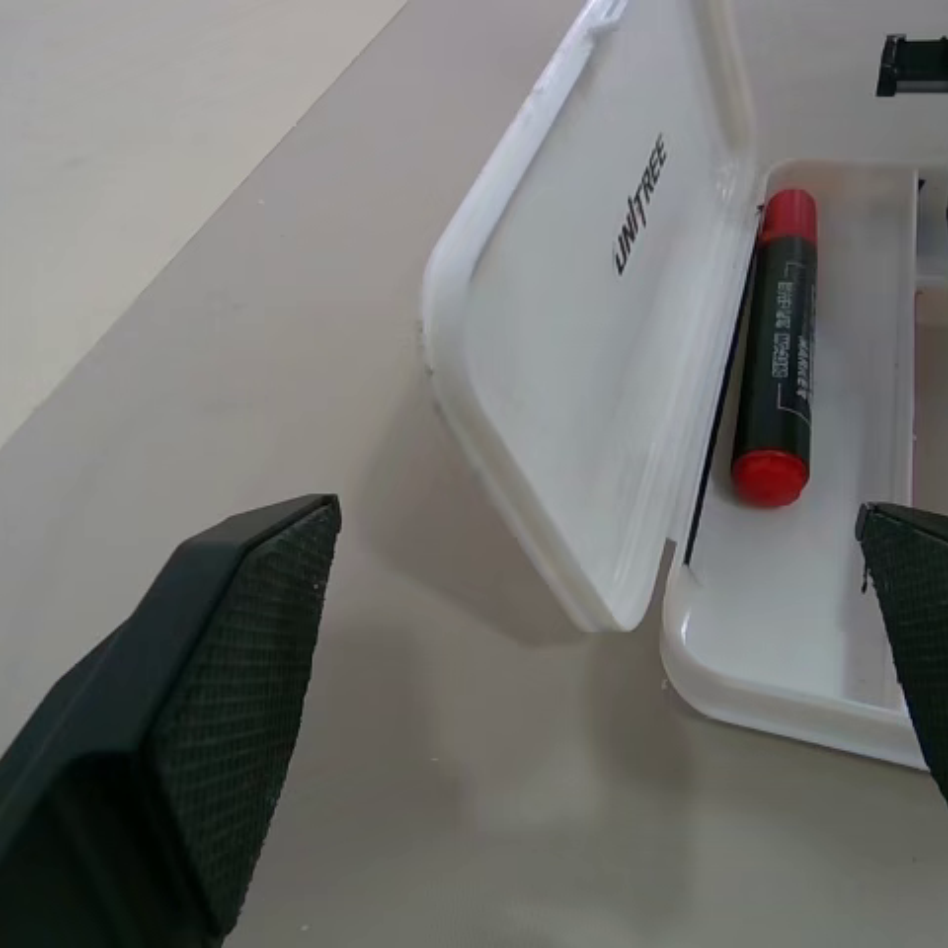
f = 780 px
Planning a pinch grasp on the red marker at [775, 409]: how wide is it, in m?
0.015 m
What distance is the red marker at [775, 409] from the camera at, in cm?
17.2 cm
